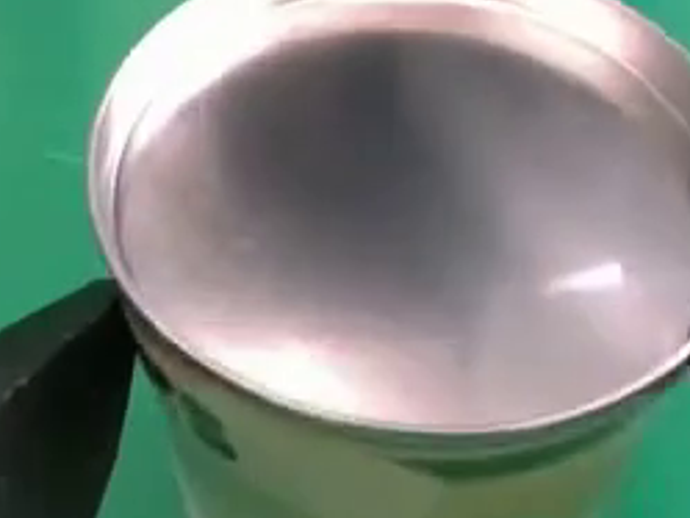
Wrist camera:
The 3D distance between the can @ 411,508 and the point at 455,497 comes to 0.005 meters.
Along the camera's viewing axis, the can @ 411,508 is 0.087 meters out.
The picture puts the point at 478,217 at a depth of 0.095 meters.
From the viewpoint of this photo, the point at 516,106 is 0.104 meters away.
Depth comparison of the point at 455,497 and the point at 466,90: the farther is the point at 466,90.
